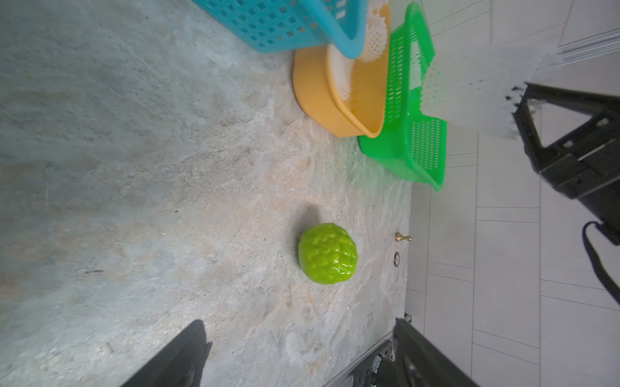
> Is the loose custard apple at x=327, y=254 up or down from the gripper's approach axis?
down
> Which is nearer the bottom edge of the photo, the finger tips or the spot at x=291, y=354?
the spot at x=291, y=354
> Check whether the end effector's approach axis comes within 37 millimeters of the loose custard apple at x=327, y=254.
no
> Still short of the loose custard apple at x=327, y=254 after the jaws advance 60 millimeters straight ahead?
yes
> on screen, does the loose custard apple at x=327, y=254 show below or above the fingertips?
above
